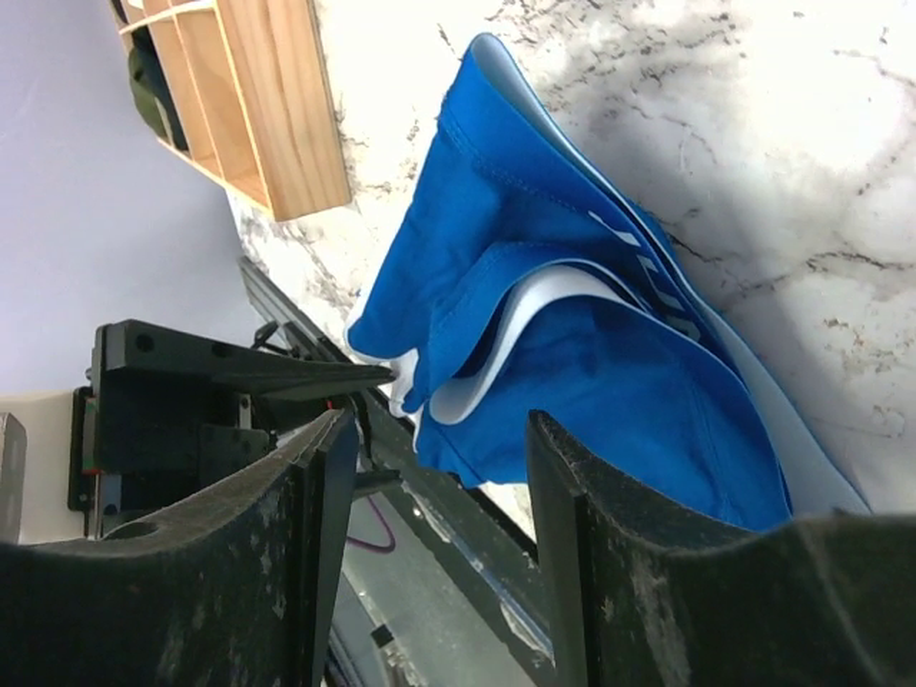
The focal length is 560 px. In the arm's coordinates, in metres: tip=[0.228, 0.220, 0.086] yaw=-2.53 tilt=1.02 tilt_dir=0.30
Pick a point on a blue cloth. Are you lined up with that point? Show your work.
Blue cloth: at (653, 397)
Going straight down, the gripper lands at: (620, 341)
Error right in the image ≈ 0.016 m
Error up in the image ≈ -0.012 m
Image right, in the arm's axes = (cos(yaw), sin(yaw)) = (cos(-2.53), sin(-2.53)) = (-0.819, -0.574)
Image up, in the arm's axes = (-sin(yaw), cos(yaw)) = (0.574, -0.819)
Move = error right × image right + error up × image up = 0.016 × (-0.819, -0.574) + (-0.012) × (0.574, -0.819) = (-0.020, 0.001) m
Goal = tip + move = (0.228, 0.220) + (-0.020, 0.001) = (0.208, 0.221) m
Distance to move = √((-0.020)² + 0.001²) = 0.02002 m
Lined up (within 0.02 m)? 0.02002 ≥ 0.02, so no
